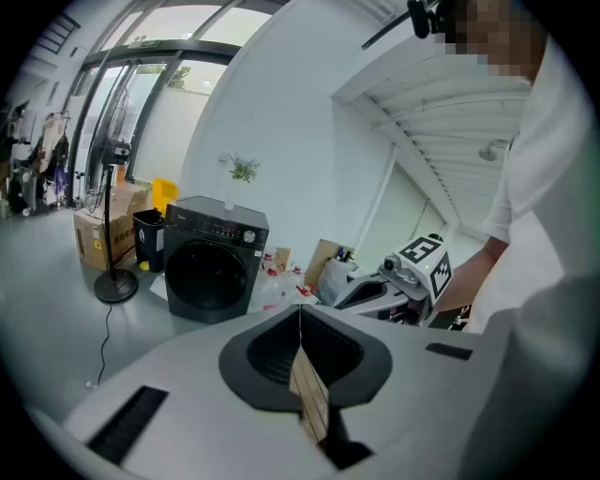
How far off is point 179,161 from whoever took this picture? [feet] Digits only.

3.4

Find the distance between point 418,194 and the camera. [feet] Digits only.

7.6

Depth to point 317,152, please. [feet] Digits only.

4.6

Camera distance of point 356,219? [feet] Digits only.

6.1

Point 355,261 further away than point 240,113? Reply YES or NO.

YES

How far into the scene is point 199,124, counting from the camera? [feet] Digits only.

3.2

